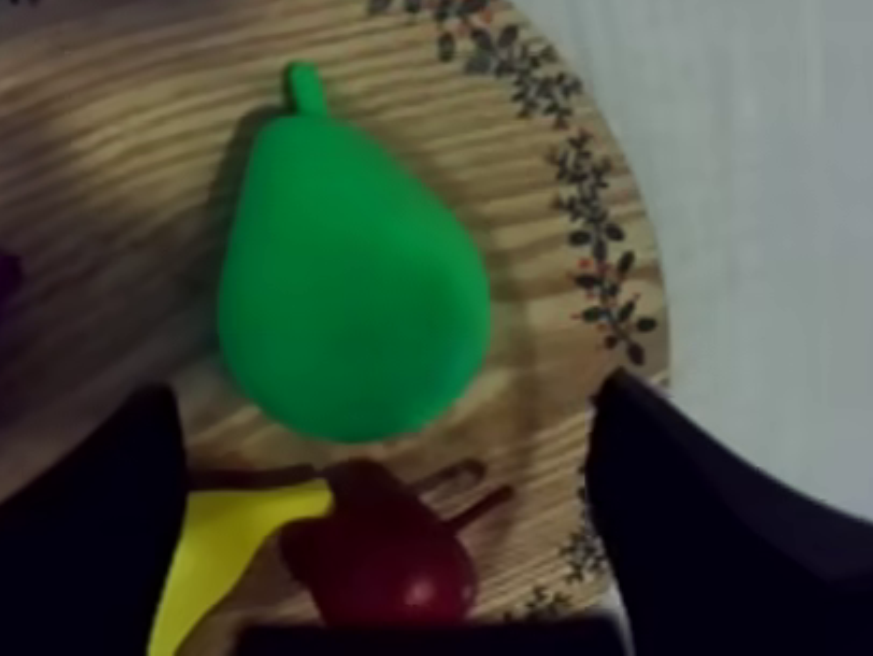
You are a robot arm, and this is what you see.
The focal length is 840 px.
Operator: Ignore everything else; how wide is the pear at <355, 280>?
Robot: 7.6 cm.
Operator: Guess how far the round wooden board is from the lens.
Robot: 21.2 cm.
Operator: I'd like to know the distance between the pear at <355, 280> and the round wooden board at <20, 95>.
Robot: 10.7 cm.
